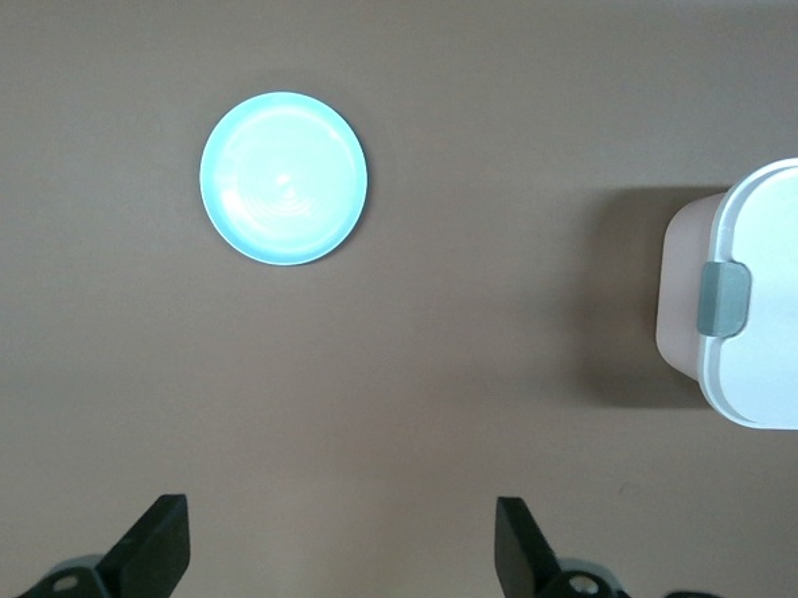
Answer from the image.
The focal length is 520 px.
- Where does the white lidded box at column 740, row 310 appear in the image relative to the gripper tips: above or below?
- above
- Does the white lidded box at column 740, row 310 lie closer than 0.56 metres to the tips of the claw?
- yes
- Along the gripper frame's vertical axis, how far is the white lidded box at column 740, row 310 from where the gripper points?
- 0.053 metres up
